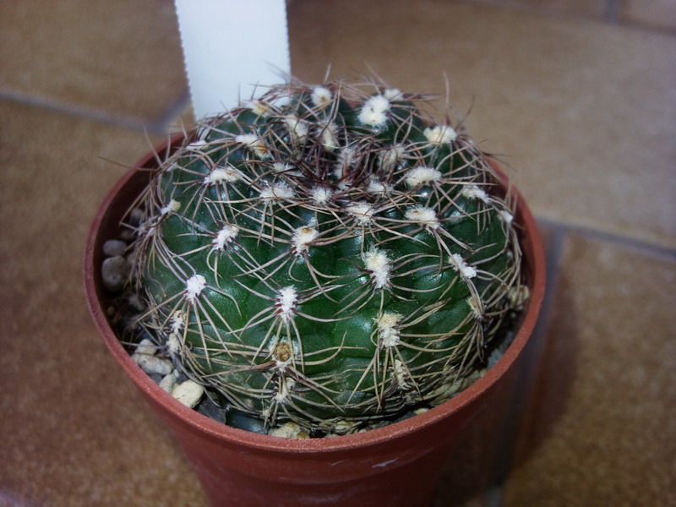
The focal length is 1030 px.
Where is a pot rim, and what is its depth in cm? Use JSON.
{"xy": [333, 442], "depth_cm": 15.6}
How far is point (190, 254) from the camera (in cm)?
16.4
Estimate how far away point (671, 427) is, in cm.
22.2
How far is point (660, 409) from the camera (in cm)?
22.6
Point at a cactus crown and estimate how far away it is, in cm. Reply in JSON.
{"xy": [327, 257], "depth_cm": 15.8}
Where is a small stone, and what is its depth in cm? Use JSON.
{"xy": [289, 431], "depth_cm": 16.7}
